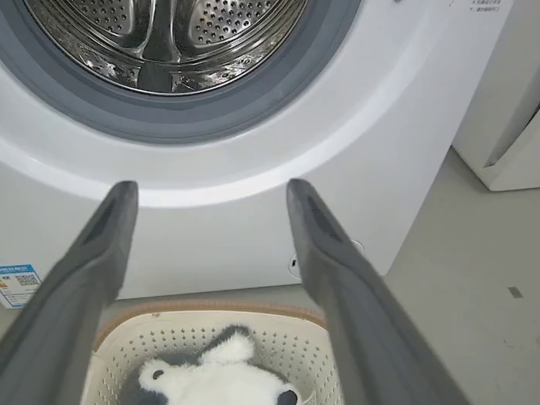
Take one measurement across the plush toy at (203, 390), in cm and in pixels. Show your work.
True size ≈ 20.6 cm
Edges: (121, 390), (296, 390)
Size in the image = 296 − 121 = 175 px
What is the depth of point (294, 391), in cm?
40.7
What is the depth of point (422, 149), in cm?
42.7
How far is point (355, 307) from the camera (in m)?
0.065
